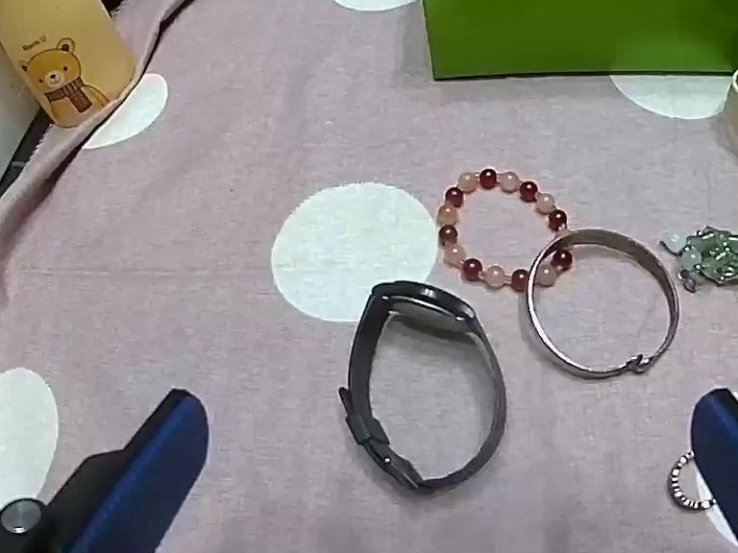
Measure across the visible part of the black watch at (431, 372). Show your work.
Real size ≈ 6.8 cm
Edge pixels: (401, 485), (452, 294)
Size in the image = √((452 - 401)² + (485 - 294)²) = 198 px
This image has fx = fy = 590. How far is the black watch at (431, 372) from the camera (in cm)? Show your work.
Distance from the camera = focal length × real size / size in the image = 590 × 6.8 / 198 = 20.3 cm
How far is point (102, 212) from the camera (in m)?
0.273
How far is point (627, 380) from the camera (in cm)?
20.5
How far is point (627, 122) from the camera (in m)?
0.277
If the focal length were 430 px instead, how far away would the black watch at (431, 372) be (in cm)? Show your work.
Distance from the camera = focal length × real size / size in the image = 430 × 6.8 / 198 = 14.8 cm
